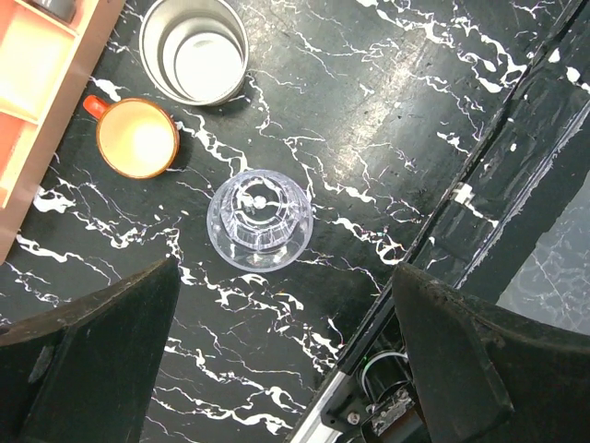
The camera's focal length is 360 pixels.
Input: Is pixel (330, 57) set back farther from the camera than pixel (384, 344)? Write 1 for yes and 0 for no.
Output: 0
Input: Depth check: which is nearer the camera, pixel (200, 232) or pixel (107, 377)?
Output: pixel (107, 377)
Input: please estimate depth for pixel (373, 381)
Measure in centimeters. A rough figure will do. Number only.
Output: 39
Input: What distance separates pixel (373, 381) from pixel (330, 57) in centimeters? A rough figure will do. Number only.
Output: 33
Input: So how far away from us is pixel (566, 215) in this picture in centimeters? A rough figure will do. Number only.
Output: 40
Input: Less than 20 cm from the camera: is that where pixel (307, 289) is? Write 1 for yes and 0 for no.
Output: 0
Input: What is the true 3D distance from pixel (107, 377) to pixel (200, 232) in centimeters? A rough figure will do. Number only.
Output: 29
